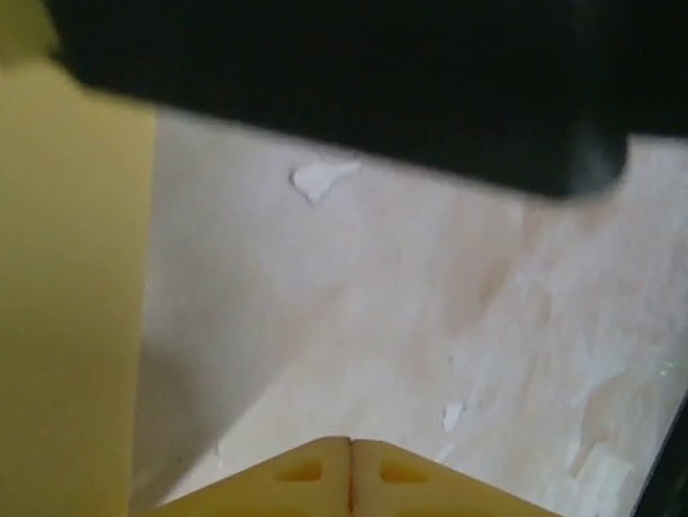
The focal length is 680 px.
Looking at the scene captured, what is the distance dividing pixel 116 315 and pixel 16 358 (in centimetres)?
1.3

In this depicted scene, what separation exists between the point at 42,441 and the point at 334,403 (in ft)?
0.175

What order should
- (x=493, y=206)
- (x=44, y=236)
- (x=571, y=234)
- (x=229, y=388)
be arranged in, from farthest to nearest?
(x=571, y=234) → (x=493, y=206) → (x=229, y=388) → (x=44, y=236)

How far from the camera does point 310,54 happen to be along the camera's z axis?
3.9cm

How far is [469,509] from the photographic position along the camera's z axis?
73 millimetres

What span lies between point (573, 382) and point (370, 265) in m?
0.114

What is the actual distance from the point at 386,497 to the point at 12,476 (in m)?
0.043

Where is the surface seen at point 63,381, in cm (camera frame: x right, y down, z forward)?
(-3.4, 1.5, 8.2)

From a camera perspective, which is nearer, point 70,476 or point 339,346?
point 70,476

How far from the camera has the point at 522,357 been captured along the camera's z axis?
0.586 feet

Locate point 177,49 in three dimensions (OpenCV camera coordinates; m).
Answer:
(-0.010, -0.012, 0.040)

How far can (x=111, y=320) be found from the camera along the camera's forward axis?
0.086 meters

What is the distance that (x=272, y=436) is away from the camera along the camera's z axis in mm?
112

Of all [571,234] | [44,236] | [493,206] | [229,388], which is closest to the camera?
[44,236]

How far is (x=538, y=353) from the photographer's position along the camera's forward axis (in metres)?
0.186

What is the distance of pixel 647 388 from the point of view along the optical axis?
272mm

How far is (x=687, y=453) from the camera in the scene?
31.2cm

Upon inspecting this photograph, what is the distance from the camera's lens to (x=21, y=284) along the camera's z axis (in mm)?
76

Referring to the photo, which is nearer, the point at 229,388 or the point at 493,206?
the point at 229,388

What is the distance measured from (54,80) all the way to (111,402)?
4.0 centimetres

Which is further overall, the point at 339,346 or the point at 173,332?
the point at 339,346

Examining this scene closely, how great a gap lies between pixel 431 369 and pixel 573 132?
0.111 metres

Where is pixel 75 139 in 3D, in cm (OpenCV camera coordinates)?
(-3.1, -1.4, 7.8)
